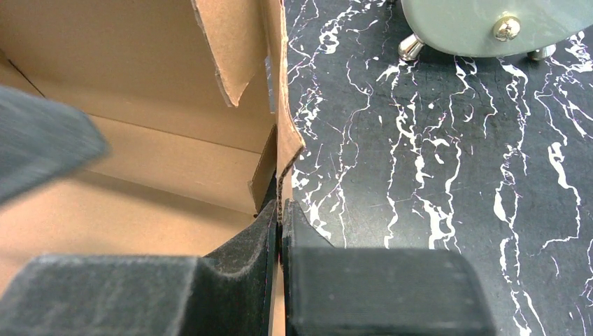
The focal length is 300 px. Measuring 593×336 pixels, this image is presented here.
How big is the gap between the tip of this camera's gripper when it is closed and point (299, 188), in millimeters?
121

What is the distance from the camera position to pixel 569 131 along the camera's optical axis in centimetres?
30.1

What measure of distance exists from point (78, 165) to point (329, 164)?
0.23m

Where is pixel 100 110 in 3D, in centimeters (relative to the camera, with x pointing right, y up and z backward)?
(-19.2, 5.9, -29.4)

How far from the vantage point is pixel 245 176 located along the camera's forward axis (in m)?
0.27

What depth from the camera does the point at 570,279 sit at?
22.7 cm

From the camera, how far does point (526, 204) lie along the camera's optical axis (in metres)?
0.26

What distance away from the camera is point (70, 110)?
69 millimetres

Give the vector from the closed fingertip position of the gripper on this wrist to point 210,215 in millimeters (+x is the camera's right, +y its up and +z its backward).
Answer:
(-65, -20, -106)

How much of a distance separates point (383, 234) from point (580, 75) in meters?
0.31

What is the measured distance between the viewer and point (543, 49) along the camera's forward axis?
1.114ft

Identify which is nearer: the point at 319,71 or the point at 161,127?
the point at 161,127

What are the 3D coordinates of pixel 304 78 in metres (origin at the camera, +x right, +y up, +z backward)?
(0.008, 0.105, -0.343)

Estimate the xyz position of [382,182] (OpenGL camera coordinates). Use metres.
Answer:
(0.077, -0.010, -0.272)

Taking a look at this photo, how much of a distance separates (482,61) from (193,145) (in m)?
0.34

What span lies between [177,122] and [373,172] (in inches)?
7.28

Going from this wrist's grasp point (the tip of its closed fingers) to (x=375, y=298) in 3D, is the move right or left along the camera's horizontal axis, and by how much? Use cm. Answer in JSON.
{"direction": "right", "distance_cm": 1.6}

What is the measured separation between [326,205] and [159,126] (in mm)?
177

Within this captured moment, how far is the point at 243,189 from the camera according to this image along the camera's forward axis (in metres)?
0.27

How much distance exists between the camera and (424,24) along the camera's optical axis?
29.9 cm

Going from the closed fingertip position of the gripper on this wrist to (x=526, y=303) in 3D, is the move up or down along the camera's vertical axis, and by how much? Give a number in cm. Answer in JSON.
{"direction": "down", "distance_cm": 7.9}

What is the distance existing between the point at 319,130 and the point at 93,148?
24.5cm

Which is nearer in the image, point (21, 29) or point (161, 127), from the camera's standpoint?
point (21, 29)

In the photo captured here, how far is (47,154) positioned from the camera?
0.07m

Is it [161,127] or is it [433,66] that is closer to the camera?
[161,127]

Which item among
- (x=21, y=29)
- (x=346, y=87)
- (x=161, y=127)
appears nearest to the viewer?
(x=21, y=29)

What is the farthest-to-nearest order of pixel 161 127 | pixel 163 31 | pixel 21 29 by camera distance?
pixel 161 127, pixel 21 29, pixel 163 31
